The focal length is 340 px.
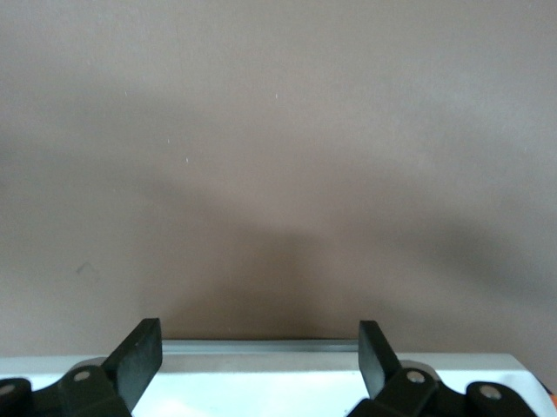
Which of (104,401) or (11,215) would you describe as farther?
(11,215)

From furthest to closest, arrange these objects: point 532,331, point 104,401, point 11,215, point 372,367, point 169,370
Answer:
point 532,331 → point 11,215 → point 169,370 → point 372,367 → point 104,401

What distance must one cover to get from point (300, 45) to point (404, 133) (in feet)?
0.43

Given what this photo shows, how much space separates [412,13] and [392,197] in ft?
0.57

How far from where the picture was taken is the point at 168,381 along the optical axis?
0.894ft

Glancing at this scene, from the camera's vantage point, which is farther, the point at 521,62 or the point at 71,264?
the point at 71,264

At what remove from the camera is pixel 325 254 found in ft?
1.22

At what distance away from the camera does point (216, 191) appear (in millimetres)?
352

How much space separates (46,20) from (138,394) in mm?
346

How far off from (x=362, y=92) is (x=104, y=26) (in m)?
0.25

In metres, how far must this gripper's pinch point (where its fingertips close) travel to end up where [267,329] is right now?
0.25

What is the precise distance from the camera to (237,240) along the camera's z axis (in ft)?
1.20

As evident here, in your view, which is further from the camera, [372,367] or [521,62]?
[521,62]

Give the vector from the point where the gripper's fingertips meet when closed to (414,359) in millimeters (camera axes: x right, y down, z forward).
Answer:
(126, 65, 125)

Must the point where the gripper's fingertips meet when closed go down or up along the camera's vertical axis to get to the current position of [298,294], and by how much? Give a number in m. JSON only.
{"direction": "down", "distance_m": 0.031}

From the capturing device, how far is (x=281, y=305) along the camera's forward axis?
38.9 cm

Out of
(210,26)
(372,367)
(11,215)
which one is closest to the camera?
(372,367)

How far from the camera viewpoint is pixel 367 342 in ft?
0.44

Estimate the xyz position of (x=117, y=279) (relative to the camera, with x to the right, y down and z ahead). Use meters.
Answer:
(-0.186, 0.076, 0.380)

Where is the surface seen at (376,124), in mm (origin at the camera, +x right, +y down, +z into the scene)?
(94, -87, 334)

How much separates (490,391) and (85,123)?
1.232 feet

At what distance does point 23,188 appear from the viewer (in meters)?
0.35

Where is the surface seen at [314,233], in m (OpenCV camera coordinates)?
(0.036, 0.023, 0.364)

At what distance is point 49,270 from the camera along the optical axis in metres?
0.38

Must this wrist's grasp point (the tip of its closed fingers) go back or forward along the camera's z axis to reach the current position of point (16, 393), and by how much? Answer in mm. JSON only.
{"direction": "back", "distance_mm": 65}

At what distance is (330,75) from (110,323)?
37.0cm

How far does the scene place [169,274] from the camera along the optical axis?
37.8 centimetres
